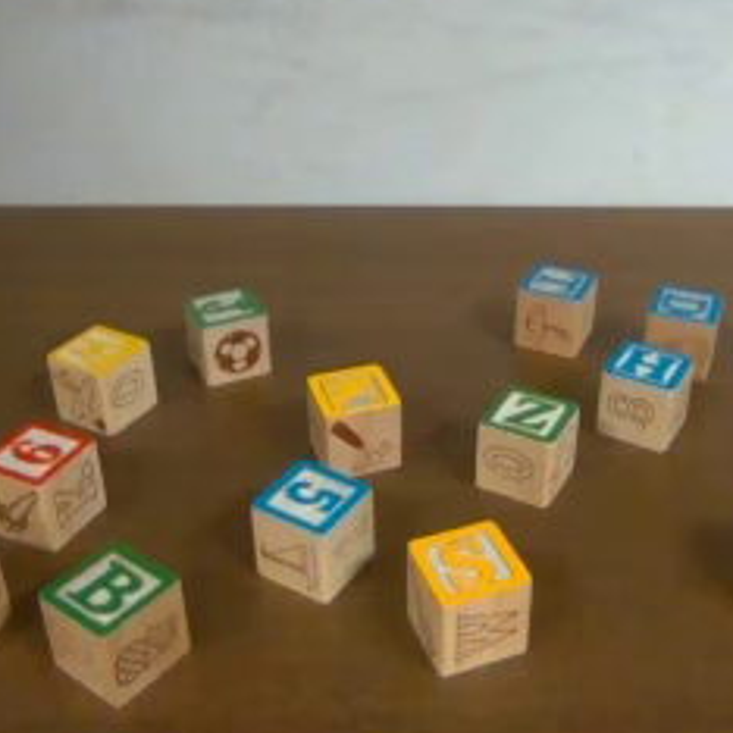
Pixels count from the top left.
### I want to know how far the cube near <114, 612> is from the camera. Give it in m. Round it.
0.29 meters.

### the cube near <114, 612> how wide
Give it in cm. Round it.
4 centimeters.

